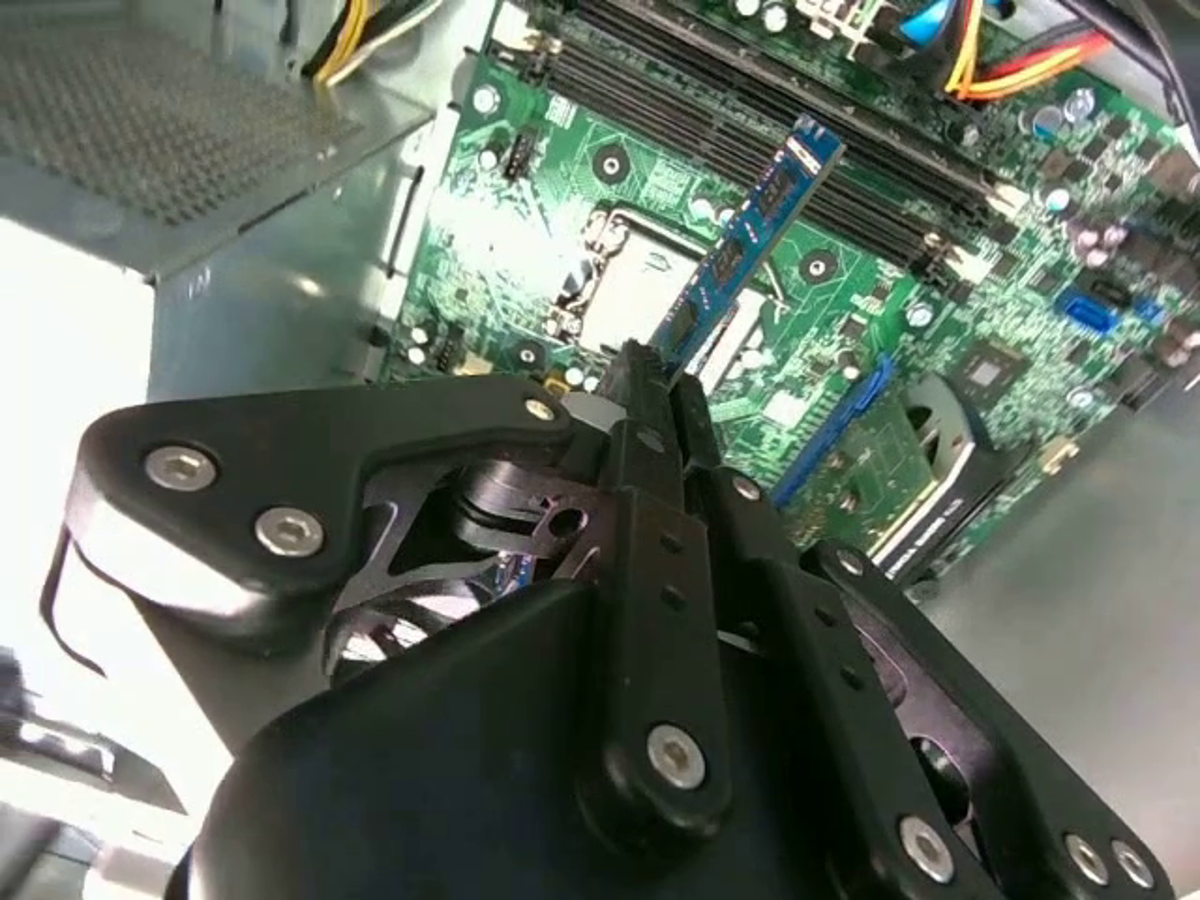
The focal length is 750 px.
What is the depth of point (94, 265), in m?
0.115
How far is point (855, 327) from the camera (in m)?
0.252
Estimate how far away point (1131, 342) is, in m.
0.243
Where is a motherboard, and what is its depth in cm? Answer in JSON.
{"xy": [989, 267], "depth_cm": 22.0}
